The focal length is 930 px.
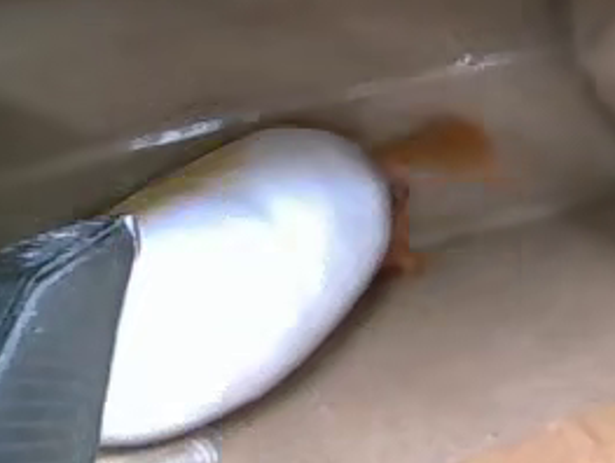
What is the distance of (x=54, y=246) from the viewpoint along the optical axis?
89mm

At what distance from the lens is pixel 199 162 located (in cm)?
26.5

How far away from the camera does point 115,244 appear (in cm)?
9.8

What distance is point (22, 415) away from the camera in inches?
2.83

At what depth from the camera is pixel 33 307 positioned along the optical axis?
7.6 centimetres

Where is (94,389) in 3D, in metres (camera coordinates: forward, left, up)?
(0.091, 0.020, -0.015)

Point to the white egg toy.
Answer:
[237, 312]

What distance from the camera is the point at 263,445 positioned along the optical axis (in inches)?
8.35

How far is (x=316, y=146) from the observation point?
0.259m

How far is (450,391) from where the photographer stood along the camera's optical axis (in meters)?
0.209
